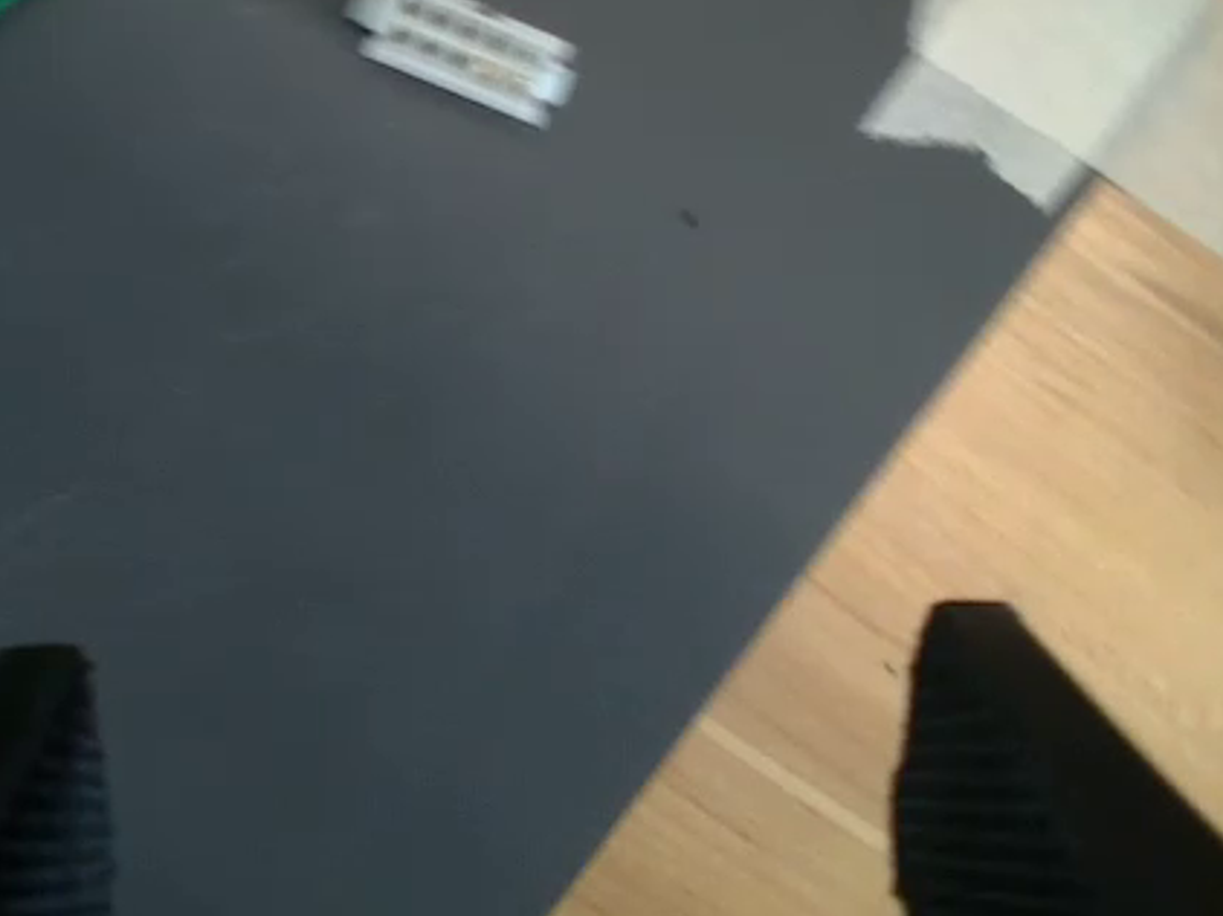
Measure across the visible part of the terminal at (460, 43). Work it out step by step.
True size ≈ 1.3 cm
Edge pixels: (441, 89), (477, 3)
Apparent size = √((477 − 441)² + (89 − 3)²) = 93 px
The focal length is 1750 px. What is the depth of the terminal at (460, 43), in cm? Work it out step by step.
Depth = focal length × true size ÷ apparent size = 1750 × 1.3 ÷ 93 = 24.5 cm
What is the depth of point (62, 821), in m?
0.098
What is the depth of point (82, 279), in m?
0.255
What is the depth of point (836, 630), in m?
0.276
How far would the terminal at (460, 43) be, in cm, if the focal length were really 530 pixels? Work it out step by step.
Depth = focal length × true size ÷ apparent size = 530 × 1.3 ÷ 93 = 7.4 cm
